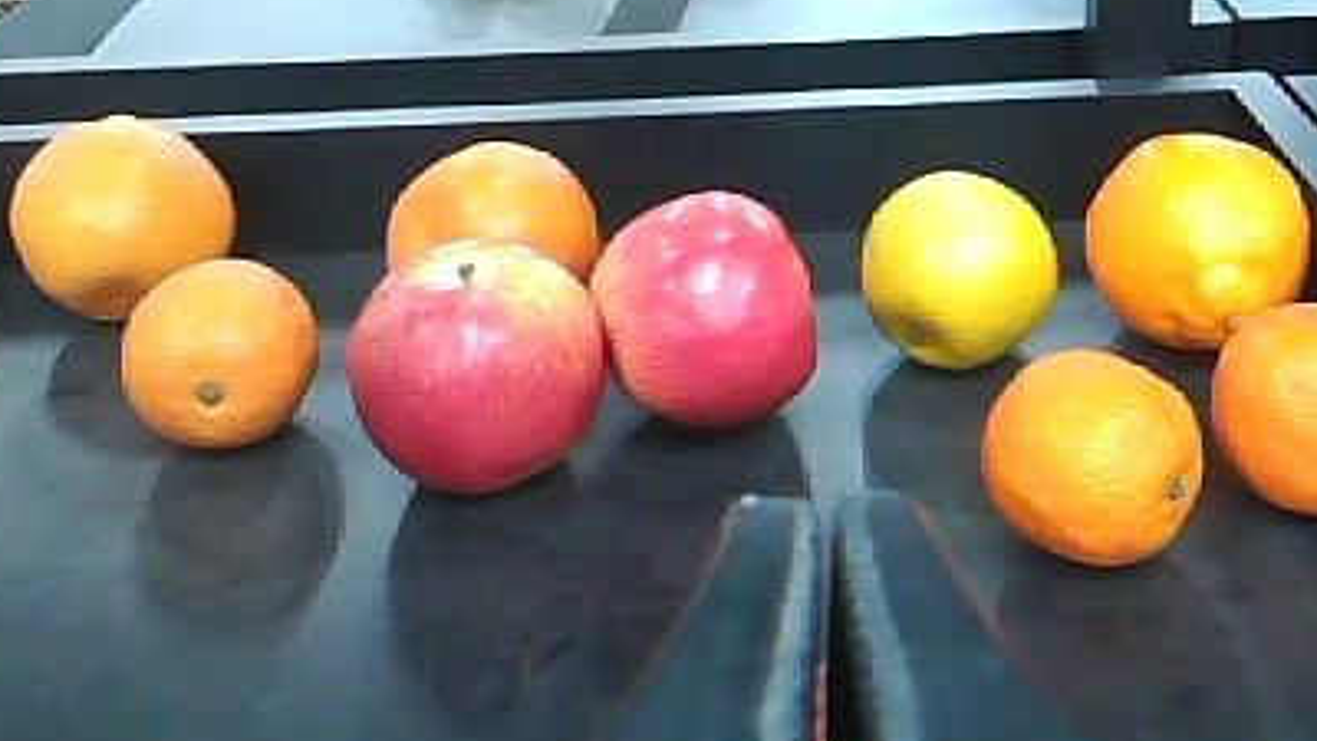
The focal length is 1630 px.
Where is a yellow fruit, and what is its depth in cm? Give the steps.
Location: (963, 265)
Edge pixels: (961, 172), (961, 367)
Size in pixels = 367 - 172 = 195 px
True size ≈ 8.2 cm
Distance from the camera = focal length · true size / size in pixels = 1630 · 8.2 / 195 = 68.5 cm
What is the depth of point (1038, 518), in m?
0.553
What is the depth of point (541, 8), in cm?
118.8
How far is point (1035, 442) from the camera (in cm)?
55.2
